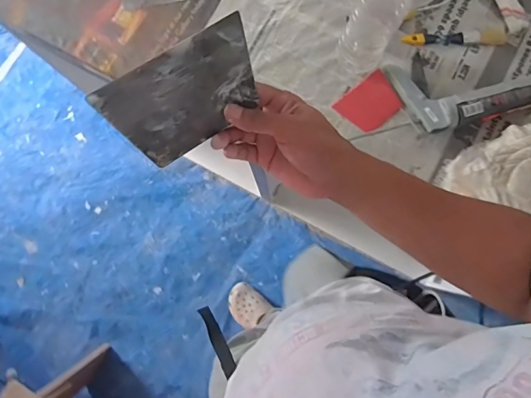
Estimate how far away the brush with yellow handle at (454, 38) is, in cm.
75.0
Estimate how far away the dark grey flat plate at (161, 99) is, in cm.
37.5
